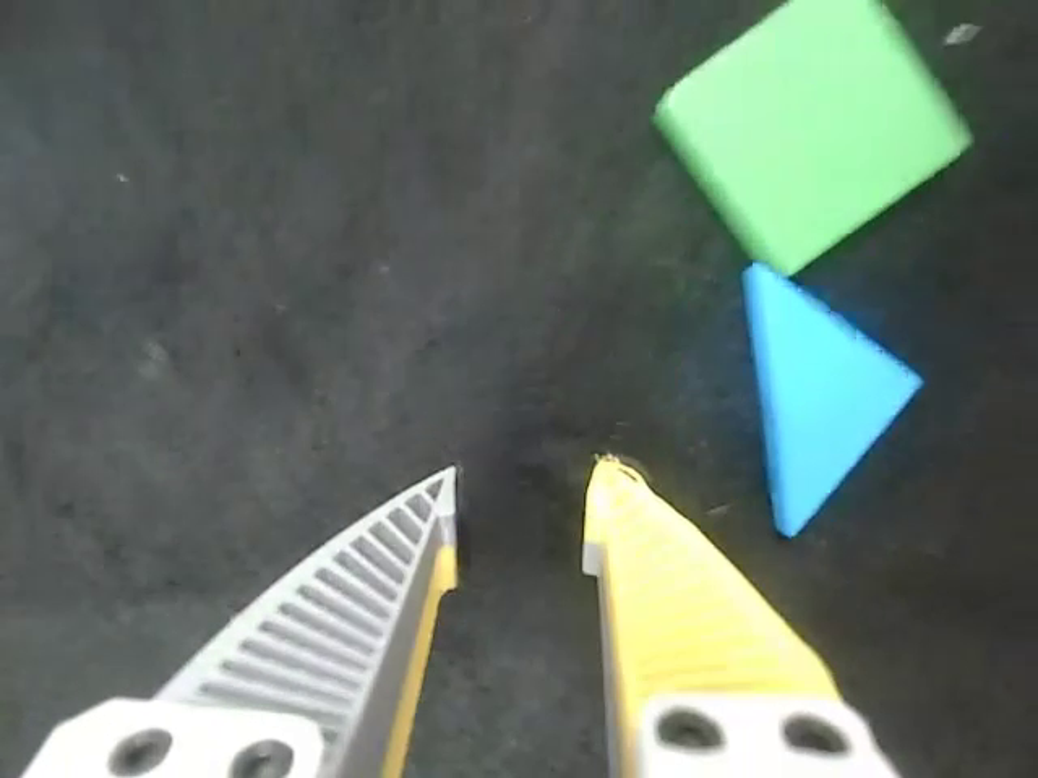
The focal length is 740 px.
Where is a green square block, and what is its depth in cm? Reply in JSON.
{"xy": [813, 122], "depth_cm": 11.2}
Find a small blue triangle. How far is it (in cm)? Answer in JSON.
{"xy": [834, 389], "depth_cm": 12.1}
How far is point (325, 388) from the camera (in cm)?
13.2
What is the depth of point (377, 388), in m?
0.132
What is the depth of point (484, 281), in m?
0.128
